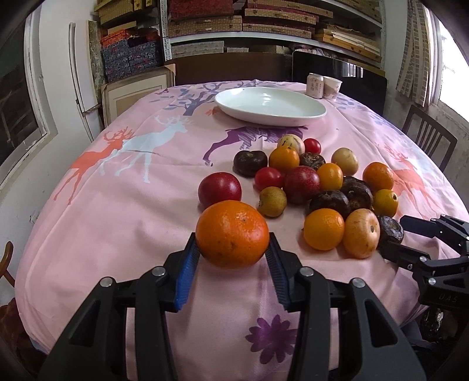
### Which of the paper cup seen at column 331, row 83 and the large orange seen at column 232, row 233 is the camera farther from? Tell me briefly.
That would be the paper cup.

### Would you mind estimating how wide the large orange seen at column 232, row 233 is? Tell me briefly.
I'd put it at 43 mm.

### Which of the two, the white plate seen at column 269, row 106 or the red fruit seen at column 219, row 187, is further from the camera? Tell me briefly.
The more distant is the white plate.

